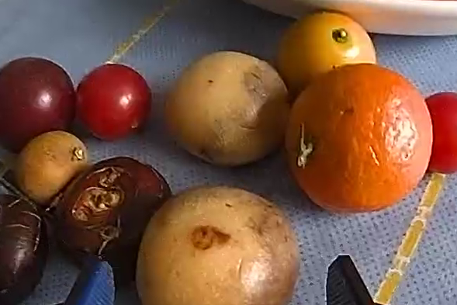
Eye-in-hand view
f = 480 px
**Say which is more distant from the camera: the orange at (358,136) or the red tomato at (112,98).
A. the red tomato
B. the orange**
A.

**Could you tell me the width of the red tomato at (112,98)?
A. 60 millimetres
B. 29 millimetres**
B.

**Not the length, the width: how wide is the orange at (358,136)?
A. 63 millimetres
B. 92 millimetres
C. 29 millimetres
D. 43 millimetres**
D.

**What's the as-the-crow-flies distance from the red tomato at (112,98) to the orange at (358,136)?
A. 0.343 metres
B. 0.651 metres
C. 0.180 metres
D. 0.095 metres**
D.

